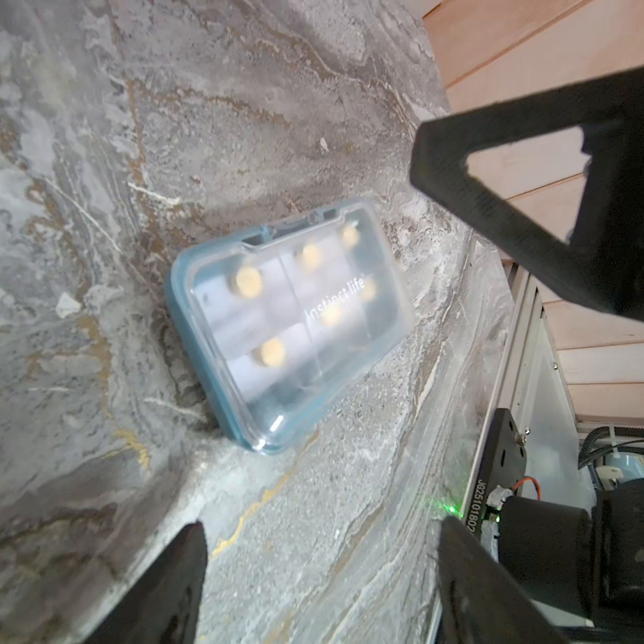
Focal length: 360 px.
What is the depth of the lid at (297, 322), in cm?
14.7
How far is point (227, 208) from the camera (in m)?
0.141
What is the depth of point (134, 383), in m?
0.110
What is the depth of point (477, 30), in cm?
34.9
